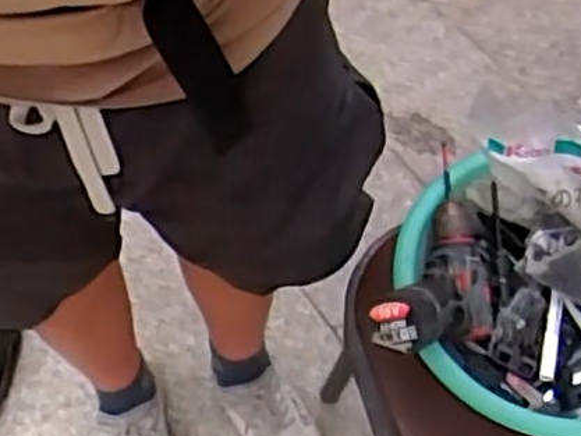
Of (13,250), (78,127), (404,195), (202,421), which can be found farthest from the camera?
(404,195)

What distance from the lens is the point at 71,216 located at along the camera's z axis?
2.630 ft

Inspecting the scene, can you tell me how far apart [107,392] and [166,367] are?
0.549 ft

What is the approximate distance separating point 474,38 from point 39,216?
4.157 feet

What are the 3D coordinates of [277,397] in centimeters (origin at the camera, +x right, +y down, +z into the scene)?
(-1.8, 26.2, 128.8)

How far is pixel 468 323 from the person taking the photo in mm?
837

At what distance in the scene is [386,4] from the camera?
188.3 centimetres

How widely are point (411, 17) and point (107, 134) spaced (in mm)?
1332

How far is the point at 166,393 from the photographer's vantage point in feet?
4.621

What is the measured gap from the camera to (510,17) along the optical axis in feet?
6.054

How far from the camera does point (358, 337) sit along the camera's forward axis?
3.154ft

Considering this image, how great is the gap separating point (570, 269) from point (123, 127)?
46.0 cm

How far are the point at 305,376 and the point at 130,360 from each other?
0.992 feet

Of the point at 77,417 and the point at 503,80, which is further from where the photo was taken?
the point at 503,80

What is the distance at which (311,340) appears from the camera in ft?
4.707

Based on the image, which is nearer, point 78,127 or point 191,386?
point 78,127

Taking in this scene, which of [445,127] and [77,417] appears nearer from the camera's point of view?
[77,417]

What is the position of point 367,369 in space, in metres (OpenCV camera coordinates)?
(0.081, 0.161, 0.932)

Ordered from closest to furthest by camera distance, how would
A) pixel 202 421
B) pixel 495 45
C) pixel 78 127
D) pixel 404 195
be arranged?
pixel 78 127 → pixel 202 421 → pixel 404 195 → pixel 495 45

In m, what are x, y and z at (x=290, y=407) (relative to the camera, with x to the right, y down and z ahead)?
(0.000, 0.278, 1.292)

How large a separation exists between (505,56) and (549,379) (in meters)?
1.091

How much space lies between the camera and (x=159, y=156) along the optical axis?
2.209 ft

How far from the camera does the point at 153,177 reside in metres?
0.692
